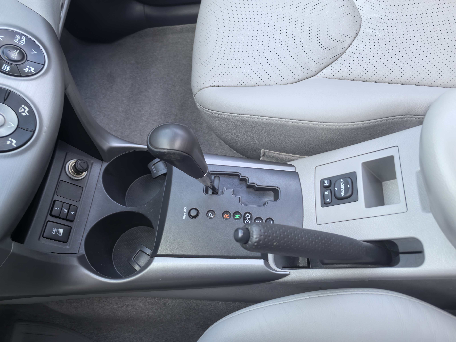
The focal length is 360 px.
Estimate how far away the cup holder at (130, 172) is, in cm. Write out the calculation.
Edge pixels: (148, 151), (110, 197)
Physical size ≈ 9.2 cm
Size in the image = sqrt((148 - 110)^2 + (197 - 151)^2) = 60 px
Depth = focal length * physical size / size in the image = 360 * 9.2 / 60 = 55.2 cm
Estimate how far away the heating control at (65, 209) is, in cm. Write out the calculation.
Edge pixels: (52, 207), (75, 214)
Physical size ≈ 3.3 cm
Size in the image = sqrt((75 - 52)^2 + (214 - 207)^2) = 24 px
Depth = focal length * physical size / size in the image = 360 * 3.3 / 24 = 49.5 cm
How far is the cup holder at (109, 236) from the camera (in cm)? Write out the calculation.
Edge pixels: (139, 212), (101, 274)
Physical size ≈ 10.4 cm
Size in the image = sqrt((139 - 101)^2 + (274 - 212)^2) = 73 px
Depth = focal length * physical size / size in the image = 360 * 10.4 / 73 = 51.3 cm
